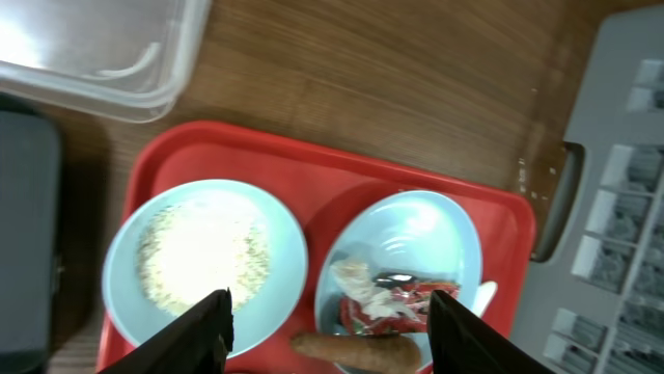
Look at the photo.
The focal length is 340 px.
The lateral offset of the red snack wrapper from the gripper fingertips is 8 cm to the right.
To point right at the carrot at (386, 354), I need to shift 5 cm to the right and 18 cm down.
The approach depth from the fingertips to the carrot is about 12 cm.
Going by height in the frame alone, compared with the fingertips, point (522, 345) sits lower.
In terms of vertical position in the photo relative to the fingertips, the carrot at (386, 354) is further down.
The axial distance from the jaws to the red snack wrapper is 17 cm.
